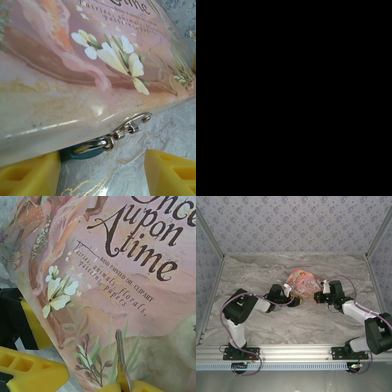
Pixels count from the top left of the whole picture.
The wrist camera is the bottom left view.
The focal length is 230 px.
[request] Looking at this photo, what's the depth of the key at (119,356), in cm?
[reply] 9.9 centimetres
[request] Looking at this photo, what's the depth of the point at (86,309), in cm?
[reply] 12.7 centimetres
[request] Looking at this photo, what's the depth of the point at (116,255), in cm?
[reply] 12.4 centimetres
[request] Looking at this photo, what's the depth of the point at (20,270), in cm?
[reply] 18.5 centimetres
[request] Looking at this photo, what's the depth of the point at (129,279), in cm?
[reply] 11.4 centimetres
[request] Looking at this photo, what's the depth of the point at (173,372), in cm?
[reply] 8.5 centimetres
